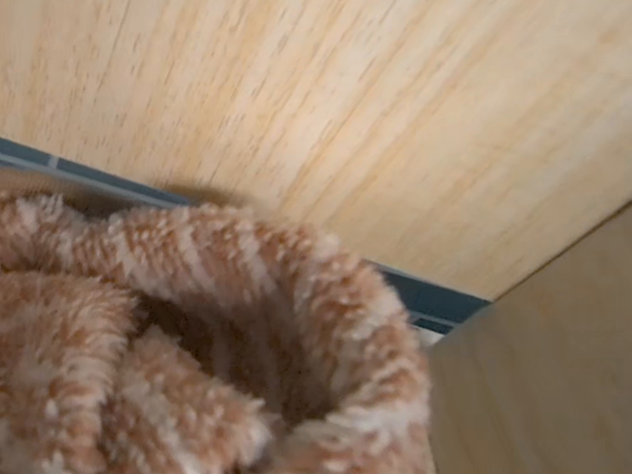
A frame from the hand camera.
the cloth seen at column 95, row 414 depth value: 73 mm
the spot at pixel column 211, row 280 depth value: 96 mm
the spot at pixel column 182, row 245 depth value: 96 mm
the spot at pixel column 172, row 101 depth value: 114 mm
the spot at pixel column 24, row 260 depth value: 93 mm
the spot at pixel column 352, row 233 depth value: 146 mm
